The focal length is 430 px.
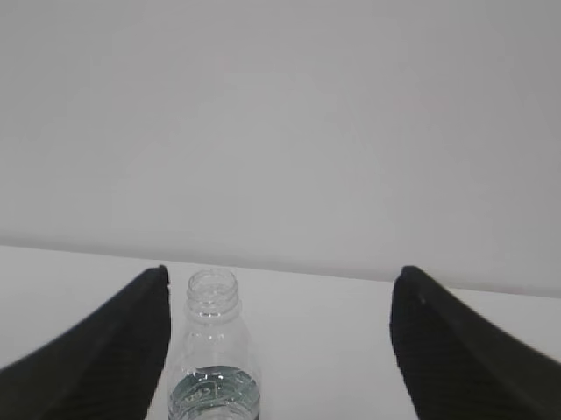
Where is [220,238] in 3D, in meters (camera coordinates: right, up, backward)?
(-0.082, -0.060, -0.571)

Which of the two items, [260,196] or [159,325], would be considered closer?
[159,325]

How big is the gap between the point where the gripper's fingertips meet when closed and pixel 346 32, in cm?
37.4

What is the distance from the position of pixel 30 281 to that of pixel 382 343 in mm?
424

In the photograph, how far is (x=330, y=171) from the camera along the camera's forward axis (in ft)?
1.674

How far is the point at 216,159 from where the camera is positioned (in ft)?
1.702

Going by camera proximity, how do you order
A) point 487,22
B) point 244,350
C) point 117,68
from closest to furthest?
point 244,350, point 487,22, point 117,68

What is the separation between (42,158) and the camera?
54.6 cm

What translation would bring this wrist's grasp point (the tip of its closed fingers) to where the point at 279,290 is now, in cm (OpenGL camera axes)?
(-0.3, -9.4, -41.0)

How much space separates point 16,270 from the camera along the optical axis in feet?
1.806

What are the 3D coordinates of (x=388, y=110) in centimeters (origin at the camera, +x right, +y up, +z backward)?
(11.5, 9.0, -46.8)

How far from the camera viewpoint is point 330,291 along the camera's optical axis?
0.530 meters

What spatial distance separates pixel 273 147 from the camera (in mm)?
503

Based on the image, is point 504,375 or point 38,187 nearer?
point 504,375

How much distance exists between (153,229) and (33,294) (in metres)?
0.154

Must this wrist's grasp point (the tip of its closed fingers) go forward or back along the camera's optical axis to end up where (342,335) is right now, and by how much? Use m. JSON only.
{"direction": "forward", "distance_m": 0.341}

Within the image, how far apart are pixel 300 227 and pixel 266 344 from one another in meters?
0.158

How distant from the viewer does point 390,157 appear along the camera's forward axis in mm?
494

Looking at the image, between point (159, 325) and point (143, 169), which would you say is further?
point (143, 169)

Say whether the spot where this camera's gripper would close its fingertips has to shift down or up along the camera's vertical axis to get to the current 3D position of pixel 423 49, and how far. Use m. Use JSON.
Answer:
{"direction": "up", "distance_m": 0.171}

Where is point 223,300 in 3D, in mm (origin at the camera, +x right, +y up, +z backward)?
(-35, -63, -254)

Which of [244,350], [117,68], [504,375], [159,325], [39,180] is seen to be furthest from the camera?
[39,180]

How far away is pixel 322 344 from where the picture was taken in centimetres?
45.0

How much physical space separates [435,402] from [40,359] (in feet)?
0.254

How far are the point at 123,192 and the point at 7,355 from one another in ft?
0.716

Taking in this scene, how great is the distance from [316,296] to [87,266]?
0.299 meters

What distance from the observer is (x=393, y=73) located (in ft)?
1.477
